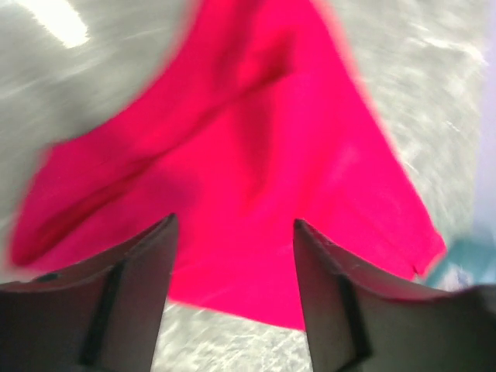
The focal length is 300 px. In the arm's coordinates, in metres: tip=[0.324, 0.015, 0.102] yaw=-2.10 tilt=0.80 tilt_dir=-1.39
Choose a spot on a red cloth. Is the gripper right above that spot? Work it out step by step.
Red cloth: pixel (253, 135)
Going straight down, the gripper lands at: (164, 175)
Offset right in the picture ≈ 0.071 m
Offset up in the picture ≈ 0.021 m
Picture right, in the arm's axes = (cos(yaw), sin(yaw)) = (cos(-2.10), sin(-2.10)) = (-0.505, -0.863)
Picture up, in the arm's axes = (-sin(yaw), cos(yaw)) = (0.863, -0.505)
Move = offset right · picture right + offset up · picture up = 0.071 · (-0.505, -0.863) + 0.021 · (0.863, -0.505) = (-0.018, -0.072) m
New position = tip + move = (0.324, 0.015) + (-0.018, -0.072) = (0.306, -0.057) m
Length of the move = √((-0.018)² + (-0.072)²) = 0.074 m
Lined up (within 0.02 m)? 0.074 ≥ 0.02, so no
